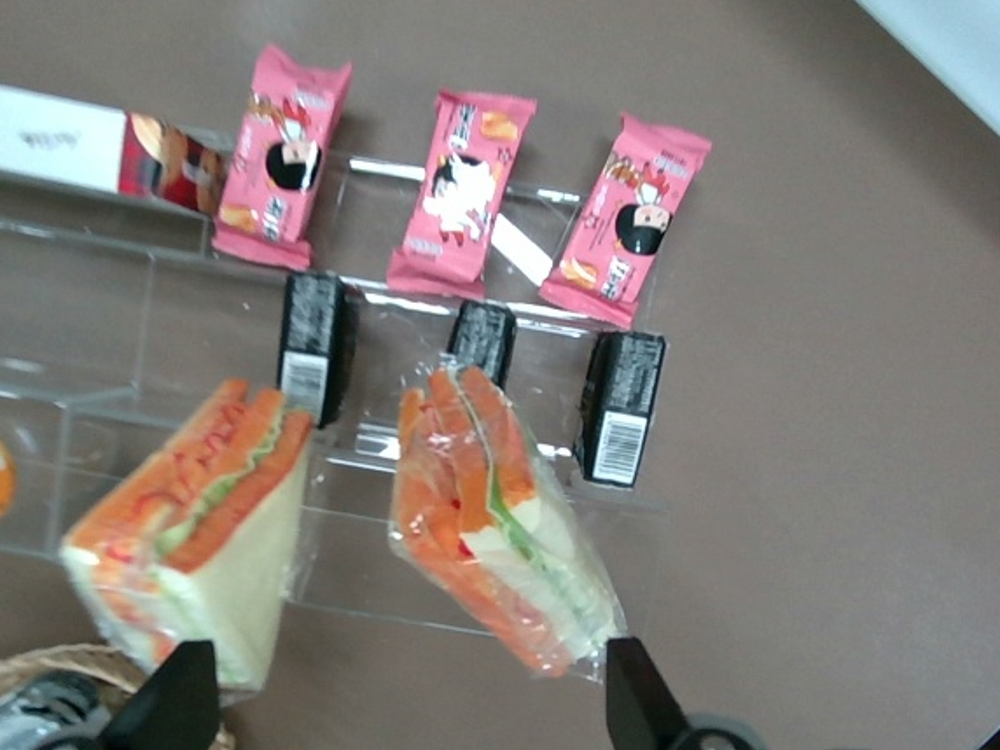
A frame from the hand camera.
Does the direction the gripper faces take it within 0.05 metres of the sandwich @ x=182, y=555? no
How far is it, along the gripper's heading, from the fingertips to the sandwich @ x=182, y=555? around 0.060 metres
